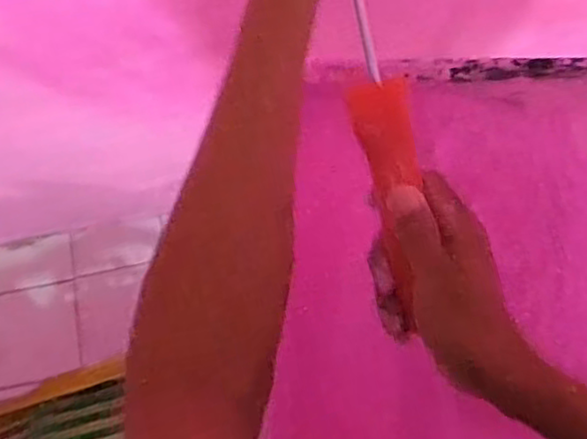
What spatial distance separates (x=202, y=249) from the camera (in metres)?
0.36

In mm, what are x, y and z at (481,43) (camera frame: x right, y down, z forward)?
(383, -360, 1363)

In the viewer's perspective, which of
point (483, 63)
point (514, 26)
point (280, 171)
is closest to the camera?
point (280, 171)

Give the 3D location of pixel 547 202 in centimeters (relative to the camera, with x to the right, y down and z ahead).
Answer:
(18.6, -1.2, 49.2)

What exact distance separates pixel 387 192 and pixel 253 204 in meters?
0.07

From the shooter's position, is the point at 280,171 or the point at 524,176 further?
the point at 524,176

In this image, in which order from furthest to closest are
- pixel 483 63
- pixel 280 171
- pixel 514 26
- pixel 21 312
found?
pixel 21 312
pixel 514 26
pixel 483 63
pixel 280 171

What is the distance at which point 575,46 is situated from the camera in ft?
4.57

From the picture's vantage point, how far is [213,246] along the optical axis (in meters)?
0.36

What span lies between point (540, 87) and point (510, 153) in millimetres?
55

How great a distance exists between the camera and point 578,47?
4.564ft

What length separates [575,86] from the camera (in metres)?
0.49

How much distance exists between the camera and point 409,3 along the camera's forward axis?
118.2cm

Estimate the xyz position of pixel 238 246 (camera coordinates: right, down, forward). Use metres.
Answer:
(-0.027, 0.013, 0.364)

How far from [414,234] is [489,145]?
17.0cm

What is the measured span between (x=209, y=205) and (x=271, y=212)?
0.102ft

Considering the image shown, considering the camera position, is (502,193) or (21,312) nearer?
(502,193)

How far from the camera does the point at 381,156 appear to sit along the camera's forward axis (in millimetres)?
365

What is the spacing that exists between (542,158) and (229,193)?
0.848 ft

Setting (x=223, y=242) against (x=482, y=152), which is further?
(x=482, y=152)

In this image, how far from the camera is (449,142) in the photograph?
0.51 m

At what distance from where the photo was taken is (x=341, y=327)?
50.6 cm

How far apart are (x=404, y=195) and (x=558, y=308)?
7.36 inches
